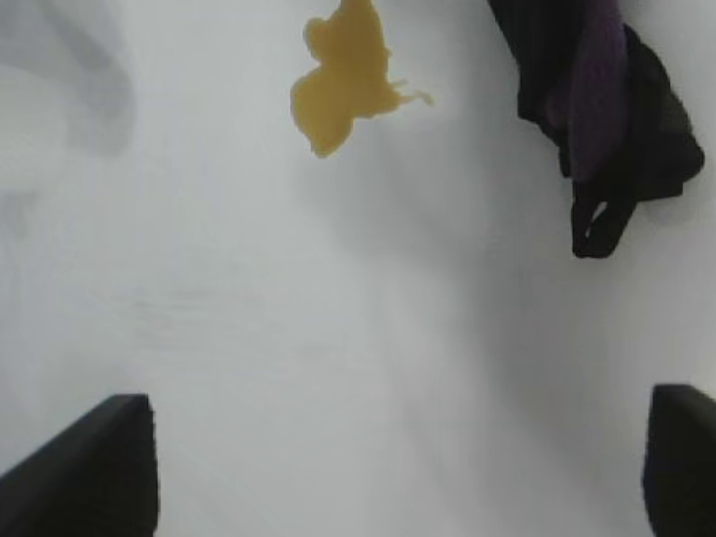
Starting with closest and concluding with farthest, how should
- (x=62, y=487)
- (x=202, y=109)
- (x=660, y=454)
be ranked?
(x=62, y=487)
(x=660, y=454)
(x=202, y=109)

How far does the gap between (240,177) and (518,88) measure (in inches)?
6.54

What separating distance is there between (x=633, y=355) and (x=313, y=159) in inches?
6.46

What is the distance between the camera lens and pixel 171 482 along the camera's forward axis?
463 mm

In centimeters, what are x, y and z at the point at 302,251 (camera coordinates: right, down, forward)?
(-2.6, -0.8, 37.9)

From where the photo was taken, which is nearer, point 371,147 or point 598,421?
point 598,421

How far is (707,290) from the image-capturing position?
0.27 m

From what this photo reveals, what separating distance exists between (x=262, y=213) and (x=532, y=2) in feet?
0.59

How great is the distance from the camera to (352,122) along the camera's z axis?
35.0 centimetres

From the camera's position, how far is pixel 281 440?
0.40 m

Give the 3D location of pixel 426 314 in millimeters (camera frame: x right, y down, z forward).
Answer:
(29, 19, 340)

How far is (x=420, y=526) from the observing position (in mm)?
358

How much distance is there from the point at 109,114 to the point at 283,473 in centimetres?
21.7

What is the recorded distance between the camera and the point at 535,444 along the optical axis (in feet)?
1.04

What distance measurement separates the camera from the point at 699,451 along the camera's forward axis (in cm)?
10.3

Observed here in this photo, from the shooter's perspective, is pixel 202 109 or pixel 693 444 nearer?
pixel 693 444

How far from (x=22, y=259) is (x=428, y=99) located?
321 mm

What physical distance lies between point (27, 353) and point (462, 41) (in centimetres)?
36.9

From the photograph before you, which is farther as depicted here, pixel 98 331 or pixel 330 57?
pixel 98 331

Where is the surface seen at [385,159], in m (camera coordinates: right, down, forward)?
(0.012, -0.046, 0.342)

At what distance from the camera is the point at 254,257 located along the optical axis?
0.40m

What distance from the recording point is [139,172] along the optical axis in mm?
444

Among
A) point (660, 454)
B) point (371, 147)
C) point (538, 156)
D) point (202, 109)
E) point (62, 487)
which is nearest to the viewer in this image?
point (62, 487)
